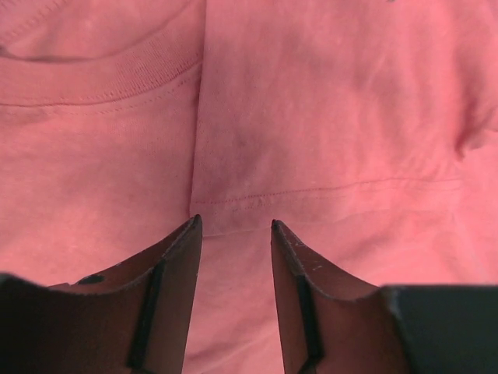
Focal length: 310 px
### To center the gripper on the orange t-shirt located at (338, 118), go left or right? Answer in JSON.
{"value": "right"}

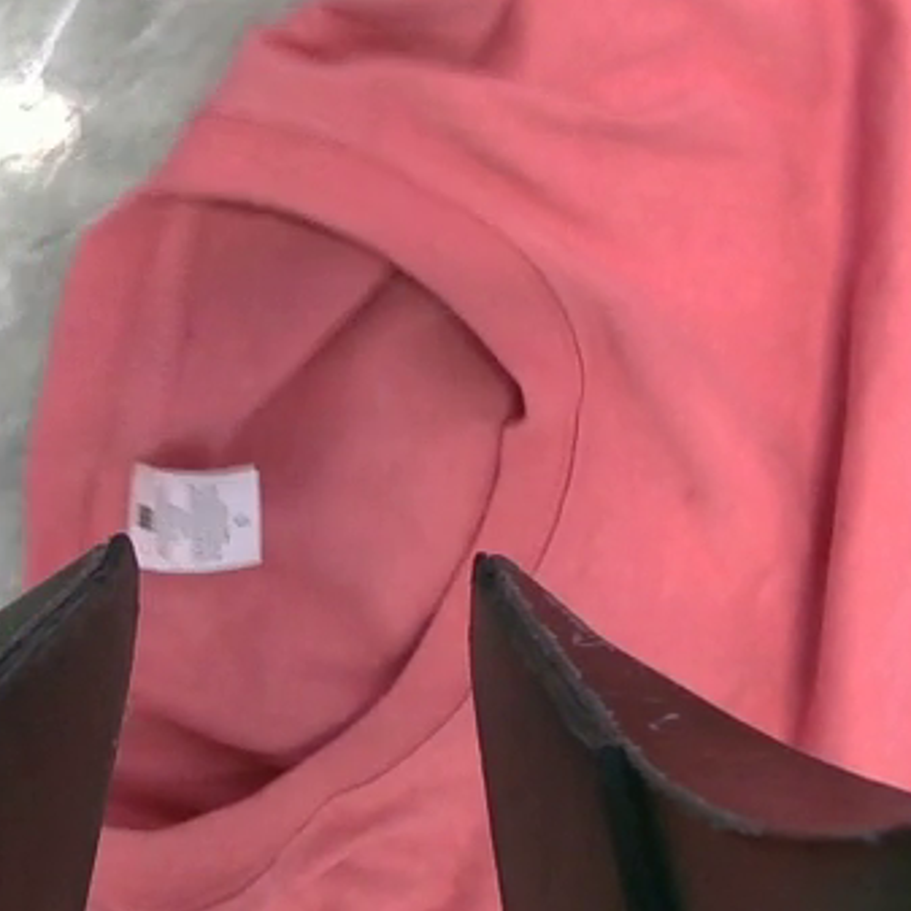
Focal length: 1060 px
### To center the gripper on the white label located at (193, 520), go left or right? Answer in JSON.
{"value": "left"}

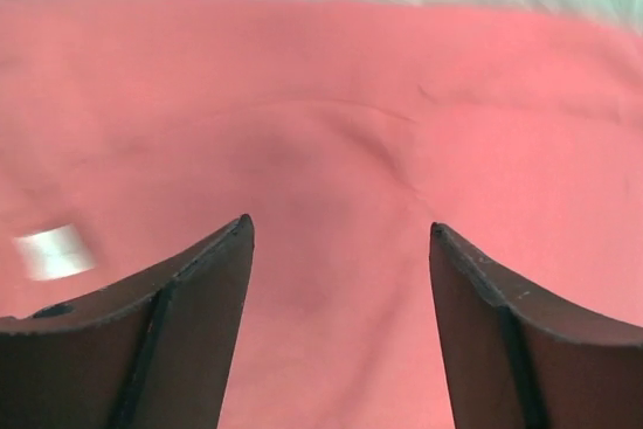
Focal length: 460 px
### To center the gripper on the small white neck label located at (54, 254), go left or right? Answer in JSON.
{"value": "left"}

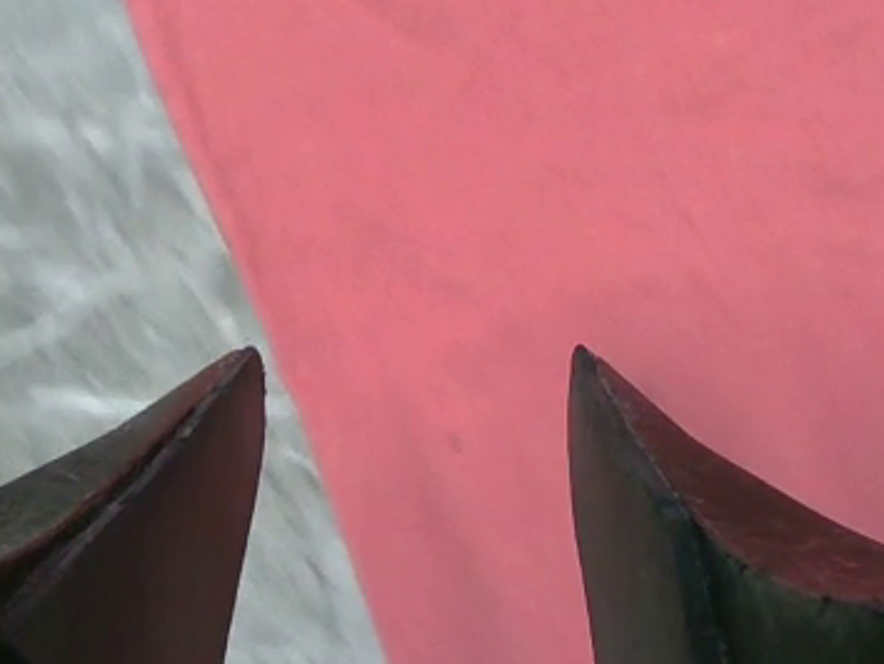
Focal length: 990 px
### To center the gripper on the thin dusty-red t-shirt located at (730, 23), go left or right? Answer in JSON.
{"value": "right"}

